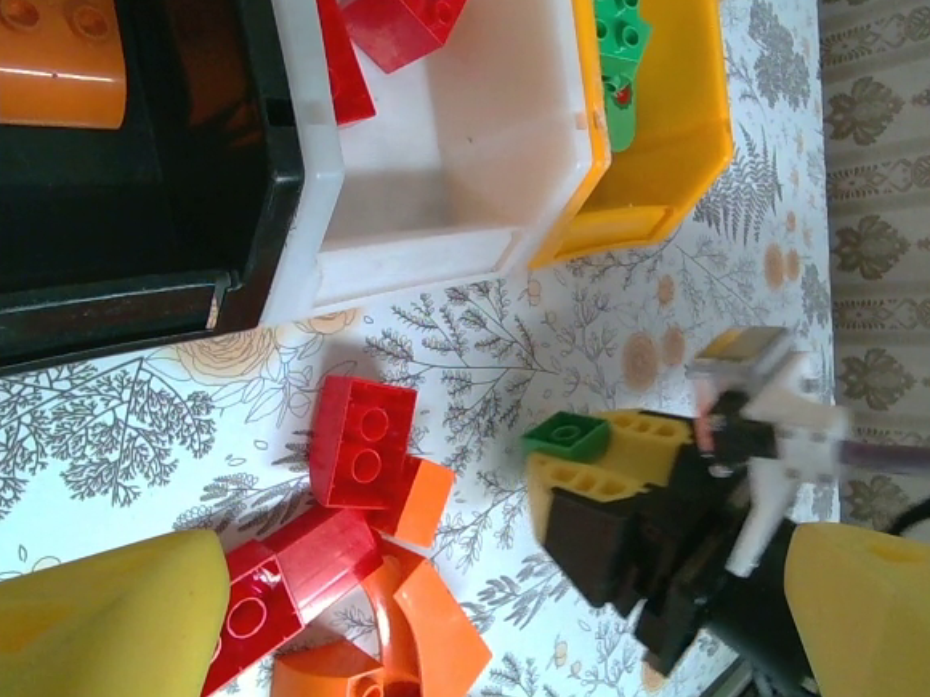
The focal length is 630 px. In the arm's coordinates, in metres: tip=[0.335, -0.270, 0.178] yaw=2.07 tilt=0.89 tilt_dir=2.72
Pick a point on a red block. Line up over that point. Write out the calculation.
Red block: at (351, 100)
Where the gripper would land: (169, 447)
Offset right in the picture ≈ 0.053 m
Offset up in the picture ≈ 0.124 m
Picture right, in the arm's axes = (cos(yaw), sin(yaw)) = (cos(2.07), sin(2.07)) = (-0.479, 0.878)
Picture up, in the arm's axes = (-sin(yaw), cos(yaw)) = (-0.878, -0.479)
Move = offset right × picture right + offset up × picture up = 0.053 × (-0.479, 0.878) + 0.124 × (-0.878, -0.479) = (-0.134, -0.013) m
Target = tip + move = (0.335, -0.270) + (-0.134, -0.013) = (0.201, -0.283) m
Length of the move = √((-0.134)² + (-0.013)²) = 0.135 m
Already lined up (within 0.02 m)? 0.135 ≥ 0.02, so no
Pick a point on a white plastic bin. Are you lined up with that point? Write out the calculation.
White plastic bin: at (473, 156)
Where the gripper would land: (169, 447)
Offset right in the picture ≈ 0.116 m
Offset up in the picture ≈ 0.117 m
Picture right, in the arm's axes = (cos(yaw), sin(yaw)) = (cos(2.07), sin(2.07)) = (-0.479, 0.878)
Picture up, in the arm's axes = (-sin(yaw), cos(yaw)) = (-0.878, -0.479)
Move = offset right × picture right + offset up × picture up = 0.116 × (-0.479, 0.878) + 0.117 × (-0.878, -0.479) = (-0.158, 0.046) m
Target = tip + move = (0.335, -0.270) + (-0.158, 0.046) = (0.177, -0.224) m
Length of the move = √((-0.158)² + 0.046²) = 0.165 m
Lined up (within 0.02 m)? 0.165 ≥ 0.02, so no
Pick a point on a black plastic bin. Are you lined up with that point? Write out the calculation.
Black plastic bin: at (138, 236)
Where the gripper would land: (169, 447)
Offset right in the picture ≈ -0.011 m
Offset up in the picture ≈ 0.070 m
Picture right, in the arm's axes = (cos(yaw), sin(yaw)) = (cos(2.07), sin(2.07)) = (-0.479, 0.878)
Picture up, in the arm's axes = (-sin(yaw), cos(yaw)) = (-0.878, -0.479)
Move = offset right × picture right + offset up × picture up = -0.011 × (-0.479, 0.878) + 0.070 × (-0.878, -0.479) = (-0.056, -0.043) m
Target = tip + move = (0.335, -0.270) + (-0.056, -0.043) = (0.279, -0.313) m
Length of the move = √((-0.056)² + (-0.043)²) = 0.071 m
Lined up (within 0.02 m)? 0.071 ≥ 0.02, so no
